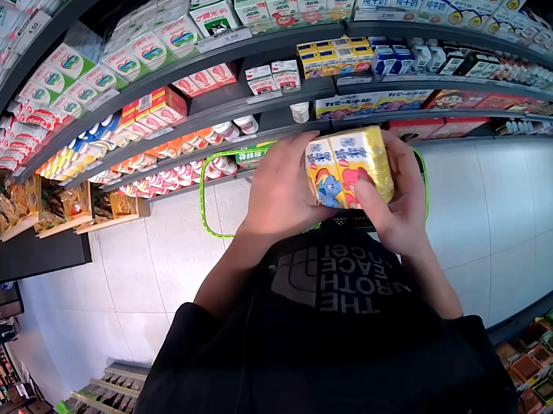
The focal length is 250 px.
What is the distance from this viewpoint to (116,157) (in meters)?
0.74

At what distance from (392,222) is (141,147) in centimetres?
79.9

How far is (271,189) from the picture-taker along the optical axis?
0.947 ft

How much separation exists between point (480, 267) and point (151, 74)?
6.182ft

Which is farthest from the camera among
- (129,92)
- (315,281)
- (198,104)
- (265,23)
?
(198,104)

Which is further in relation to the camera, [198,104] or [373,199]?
[198,104]

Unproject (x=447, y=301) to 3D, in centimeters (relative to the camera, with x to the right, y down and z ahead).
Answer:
(25.0, 13.5, 27.5)

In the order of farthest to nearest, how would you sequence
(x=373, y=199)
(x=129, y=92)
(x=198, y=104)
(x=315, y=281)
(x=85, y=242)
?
(x=85, y=242) > (x=198, y=104) > (x=129, y=92) > (x=315, y=281) > (x=373, y=199)

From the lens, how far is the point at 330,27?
364 mm

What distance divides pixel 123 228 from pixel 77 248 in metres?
0.48

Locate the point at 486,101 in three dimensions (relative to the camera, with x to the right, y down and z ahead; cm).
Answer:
(87.0, -46.7, 67.0)

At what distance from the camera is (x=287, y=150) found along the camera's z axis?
11.21 inches

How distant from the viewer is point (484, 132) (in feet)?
3.53

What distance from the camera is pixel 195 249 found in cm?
145.0

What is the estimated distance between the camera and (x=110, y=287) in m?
1.50

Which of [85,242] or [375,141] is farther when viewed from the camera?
[85,242]

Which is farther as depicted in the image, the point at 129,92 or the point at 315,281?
the point at 129,92

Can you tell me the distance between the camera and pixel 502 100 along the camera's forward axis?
2.086 ft

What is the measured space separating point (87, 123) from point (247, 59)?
51.5cm

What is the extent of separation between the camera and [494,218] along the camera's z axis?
1.13 m

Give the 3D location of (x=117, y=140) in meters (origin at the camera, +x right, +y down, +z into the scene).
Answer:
(-0.534, -0.232, 0.674)

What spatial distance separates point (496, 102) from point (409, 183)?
1016 millimetres

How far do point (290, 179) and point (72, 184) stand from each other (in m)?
1.06
